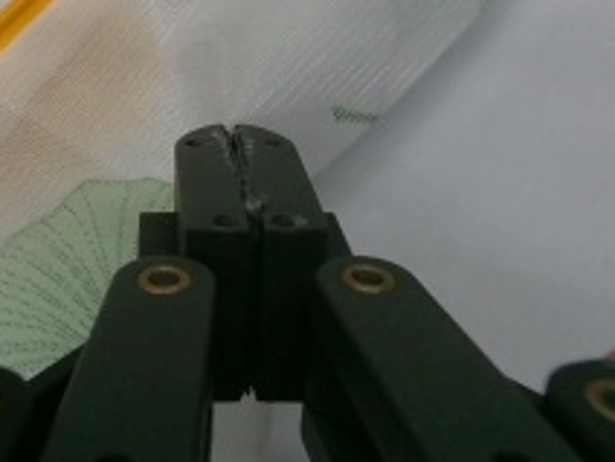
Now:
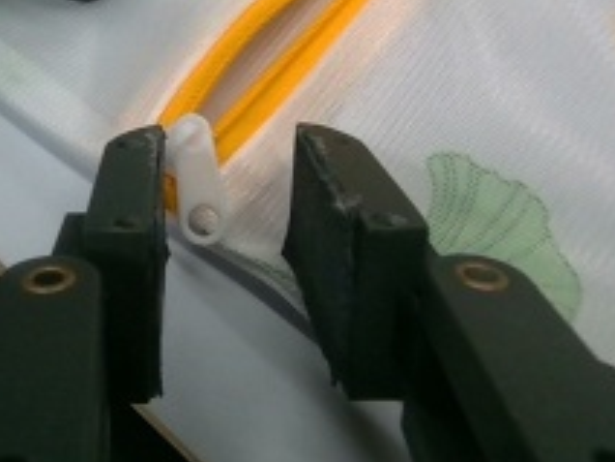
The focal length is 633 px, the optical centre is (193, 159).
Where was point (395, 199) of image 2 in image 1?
on the gripper
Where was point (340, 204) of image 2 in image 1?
on the gripper
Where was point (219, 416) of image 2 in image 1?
out of view
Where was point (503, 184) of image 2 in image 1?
moved
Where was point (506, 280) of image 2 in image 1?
on the gripper
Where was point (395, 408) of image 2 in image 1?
on the gripper
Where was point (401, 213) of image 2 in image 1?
on the gripper
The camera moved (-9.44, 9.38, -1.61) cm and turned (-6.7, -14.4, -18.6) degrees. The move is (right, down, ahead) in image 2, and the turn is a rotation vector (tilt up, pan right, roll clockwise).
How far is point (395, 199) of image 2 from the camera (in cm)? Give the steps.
Same point in image 1: it moves with the camera, so can't triangulate
Estimated depth ≈ 7.5 cm
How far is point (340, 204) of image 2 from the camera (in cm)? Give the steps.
Same point in image 1: it moves with the camera, so can't triangulate
Estimated depth ≈ 7.5 cm
